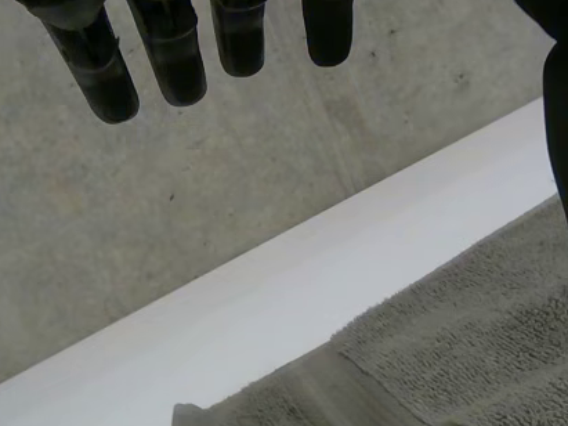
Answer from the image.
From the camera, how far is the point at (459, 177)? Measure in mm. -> 573 millimetres
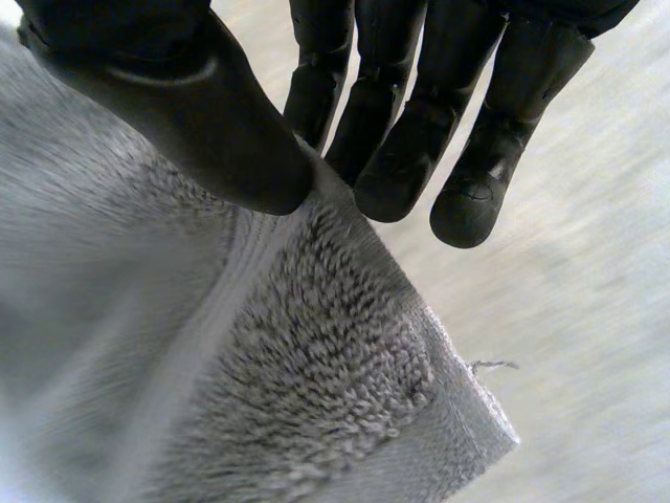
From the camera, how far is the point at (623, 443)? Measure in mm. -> 458 millimetres
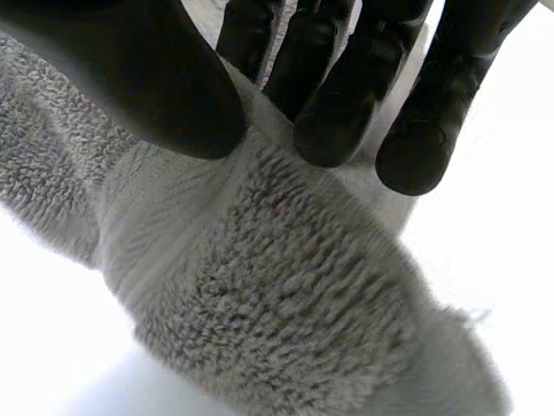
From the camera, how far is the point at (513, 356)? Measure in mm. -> 222 millimetres
